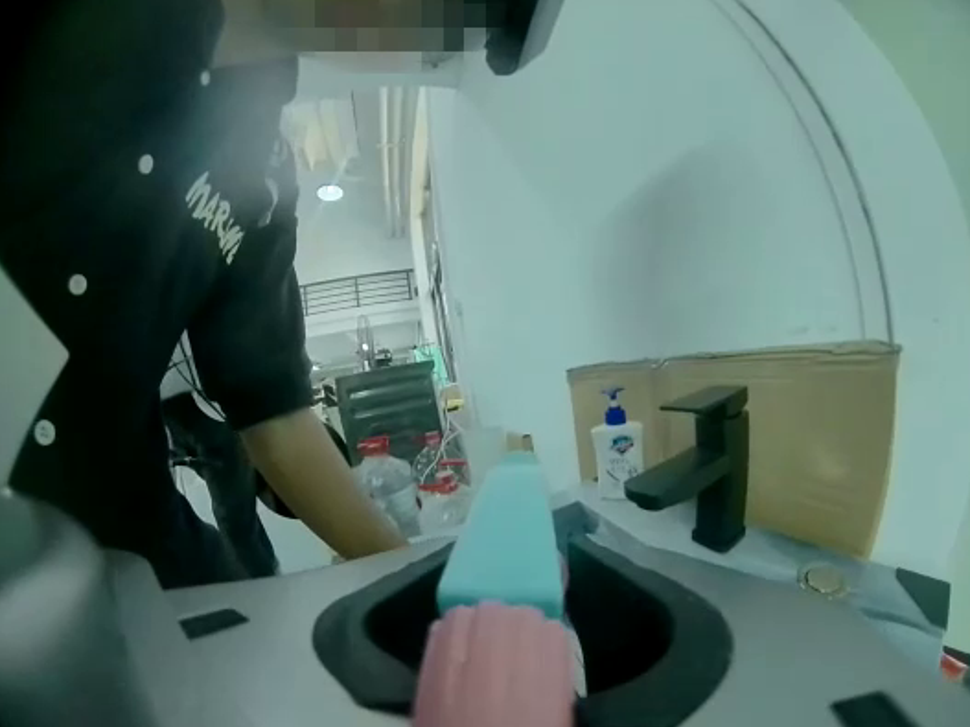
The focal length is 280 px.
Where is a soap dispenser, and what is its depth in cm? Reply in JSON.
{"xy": [617, 440], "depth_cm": 39.5}
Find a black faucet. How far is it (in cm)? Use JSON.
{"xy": [711, 470], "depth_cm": 21.5}
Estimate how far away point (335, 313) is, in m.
4.399
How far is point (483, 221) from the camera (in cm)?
108.0
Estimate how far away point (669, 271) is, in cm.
37.5
